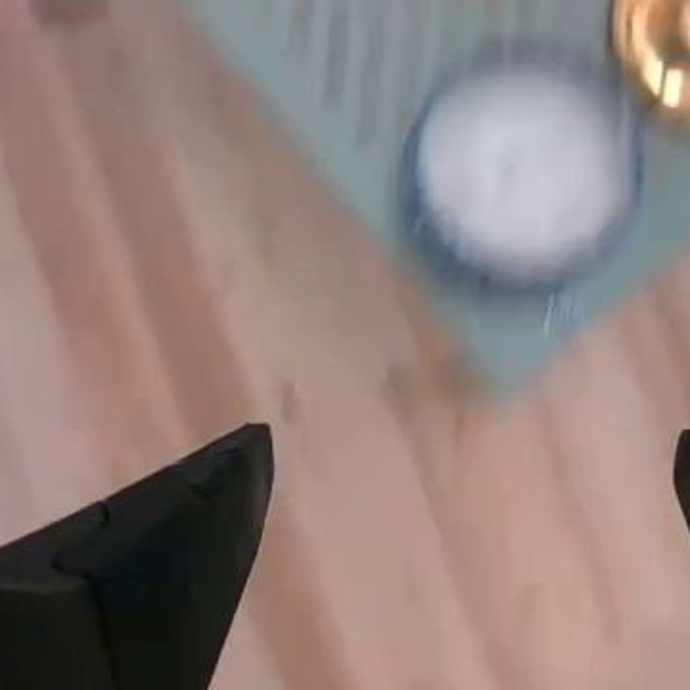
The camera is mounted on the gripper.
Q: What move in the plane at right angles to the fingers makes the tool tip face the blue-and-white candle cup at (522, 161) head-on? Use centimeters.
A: right: 1.5, up: 4.4
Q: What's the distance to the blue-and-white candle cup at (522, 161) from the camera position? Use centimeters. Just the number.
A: 15.4
